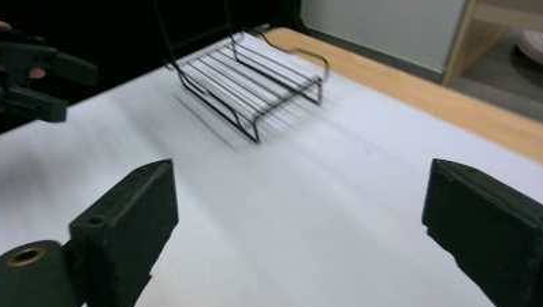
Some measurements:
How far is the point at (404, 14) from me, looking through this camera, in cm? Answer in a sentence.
The range from the camera to the point at (404, 14) is 131.8 centimetres.

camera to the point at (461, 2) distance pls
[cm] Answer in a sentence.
The distance between the lens and the point at (461, 2) is 112.6 centimetres.

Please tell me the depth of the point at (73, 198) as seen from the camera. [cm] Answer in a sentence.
The image puts the point at (73, 198) at a depth of 32.6 centimetres.

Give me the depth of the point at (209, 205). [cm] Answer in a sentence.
Along the camera's viewing axis, the point at (209, 205) is 30.2 centimetres out.

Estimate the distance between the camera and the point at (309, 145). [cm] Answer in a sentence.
In camera coordinates, the point at (309, 145) has a depth of 34.7 centimetres.

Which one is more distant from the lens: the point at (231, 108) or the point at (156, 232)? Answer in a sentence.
In this photo, of the point at (231, 108) and the point at (156, 232), the more distant one is the point at (231, 108).

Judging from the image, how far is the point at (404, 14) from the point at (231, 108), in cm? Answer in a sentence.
From the point at (404, 14) to the point at (231, 108) it is 125.9 centimetres.

